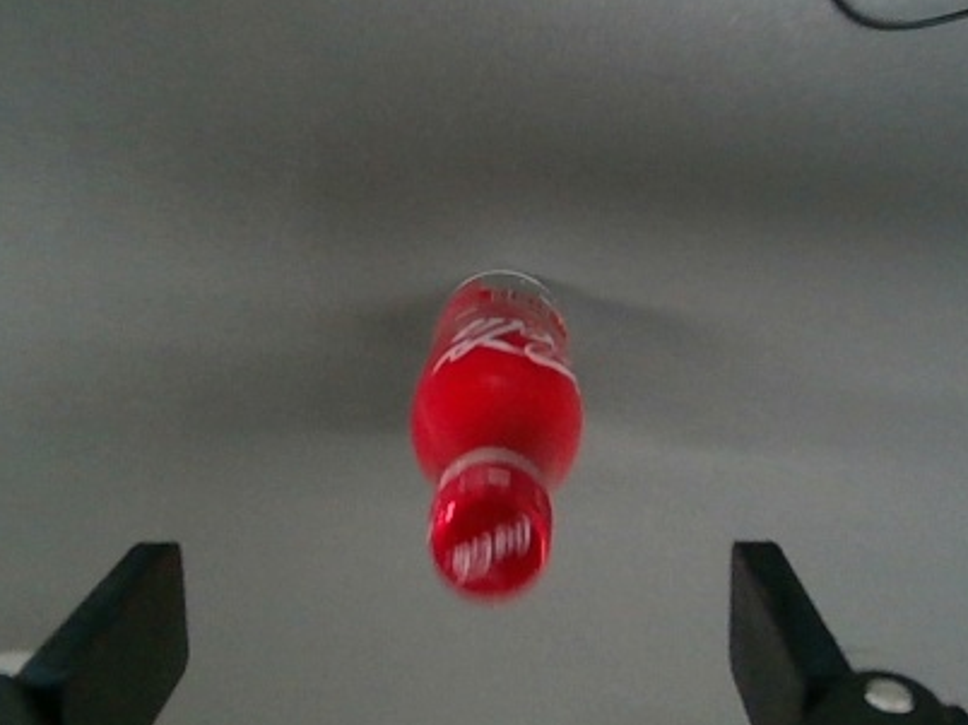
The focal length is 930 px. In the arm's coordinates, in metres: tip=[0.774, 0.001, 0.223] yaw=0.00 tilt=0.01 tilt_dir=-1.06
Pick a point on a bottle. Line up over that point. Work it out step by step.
Bottle: pixel (497, 432)
Where the gripper would land: (470, 385)
Error right in the picture ≈ 0.007 m
Error up in the picture ≈ -0.009 m
Picture right, in the arm's axes = (cos(yaw), sin(yaw)) = (cos(0.00), sin(0.00)) = (1.000, 0.000)
Picture up, in the arm's axes = (-sin(yaw), cos(yaw)) = (0.000, 1.000)
Move = error right * picture right + error up * picture up = 0.007 * (1.000, 0.000) + (-0.009) * (0.000, 1.000) = (0.007, -0.009) m
New position = tip + move = (0.774, 0.001) + (0.007, -0.009) = (0.781, -0.008) m
Distance to move = sqrt(0.007^2 + (-0.009)^2) = 0.011 m
Lined up already (within 0.02 m)? 0.011 < 0.02, so yes
